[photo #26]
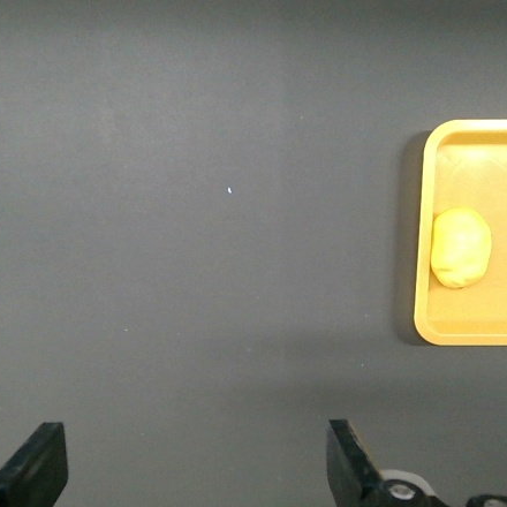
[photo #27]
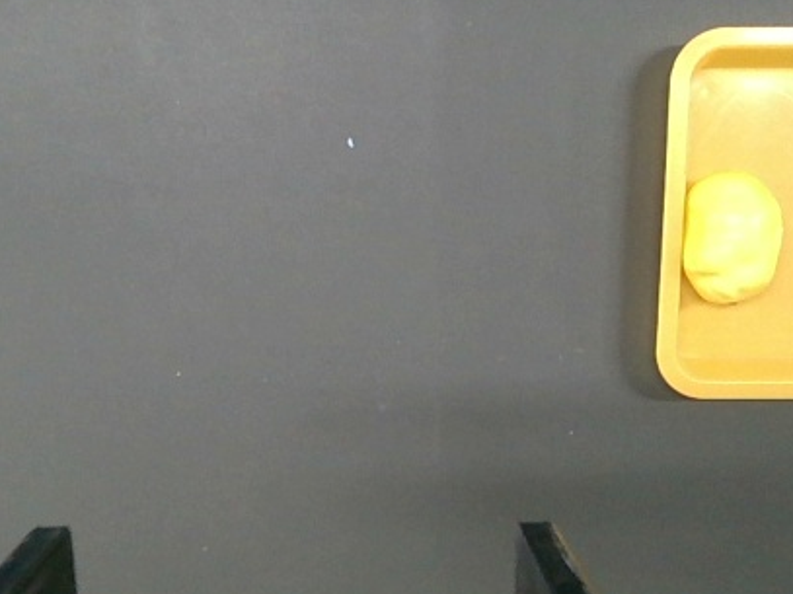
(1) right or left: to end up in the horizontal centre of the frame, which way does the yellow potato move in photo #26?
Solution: left
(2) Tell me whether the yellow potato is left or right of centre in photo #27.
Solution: right
